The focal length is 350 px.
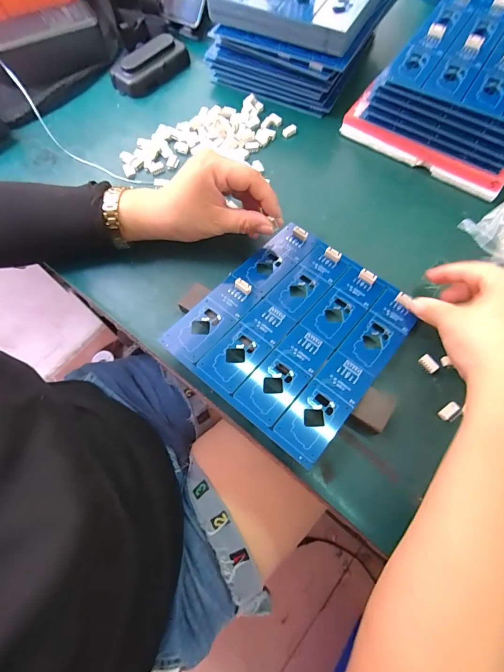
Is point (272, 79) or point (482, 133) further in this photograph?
point (272, 79)

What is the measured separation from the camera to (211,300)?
0.324 metres

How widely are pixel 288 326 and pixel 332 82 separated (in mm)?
304

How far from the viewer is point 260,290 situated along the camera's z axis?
33.0 centimetres

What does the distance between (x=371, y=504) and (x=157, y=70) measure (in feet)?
1.872

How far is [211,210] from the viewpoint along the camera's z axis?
31.1 cm

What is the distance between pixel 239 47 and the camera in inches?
16.73

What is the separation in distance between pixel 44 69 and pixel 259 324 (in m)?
0.502

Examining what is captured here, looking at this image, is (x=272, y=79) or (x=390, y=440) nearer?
(x=390, y=440)

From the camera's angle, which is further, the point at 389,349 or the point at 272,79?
the point at 272,79

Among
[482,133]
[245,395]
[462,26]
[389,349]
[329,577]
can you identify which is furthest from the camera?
[329,577]

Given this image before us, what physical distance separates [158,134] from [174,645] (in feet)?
1.778

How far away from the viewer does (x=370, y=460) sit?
0.283 m

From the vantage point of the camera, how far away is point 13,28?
0.448 meters

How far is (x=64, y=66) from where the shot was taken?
0.493 m

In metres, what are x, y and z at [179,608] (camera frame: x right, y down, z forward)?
(-0.068, 0.259, 0.334)

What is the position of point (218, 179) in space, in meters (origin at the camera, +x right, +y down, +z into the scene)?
(-0.028, -0.132, 0.296)

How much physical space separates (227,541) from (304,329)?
222 millimetres

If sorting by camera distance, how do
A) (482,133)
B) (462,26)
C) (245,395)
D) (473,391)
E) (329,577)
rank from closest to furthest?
(473,391), (245,395), (482,133), (462,26), (329,577)

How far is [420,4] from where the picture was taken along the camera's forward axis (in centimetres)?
55.5

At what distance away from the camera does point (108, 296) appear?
34.6 cm

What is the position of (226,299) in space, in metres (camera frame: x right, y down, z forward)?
(-0.024, -0.034, 0.325)

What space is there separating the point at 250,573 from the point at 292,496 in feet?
0.273
